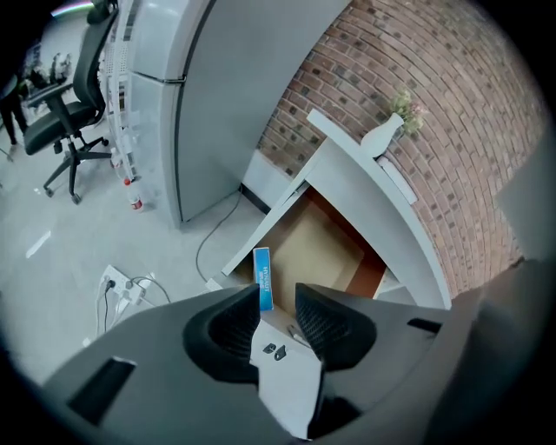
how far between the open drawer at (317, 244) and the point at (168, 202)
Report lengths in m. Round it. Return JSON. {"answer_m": 0.62}
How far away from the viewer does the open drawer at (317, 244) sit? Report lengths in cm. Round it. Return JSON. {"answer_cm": 35}
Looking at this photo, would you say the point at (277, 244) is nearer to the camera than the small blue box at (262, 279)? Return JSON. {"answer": false}
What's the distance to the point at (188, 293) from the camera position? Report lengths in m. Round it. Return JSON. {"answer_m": 0.55}
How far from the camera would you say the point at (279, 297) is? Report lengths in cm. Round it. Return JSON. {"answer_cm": 30}
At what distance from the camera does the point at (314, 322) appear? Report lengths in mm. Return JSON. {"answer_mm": 74}
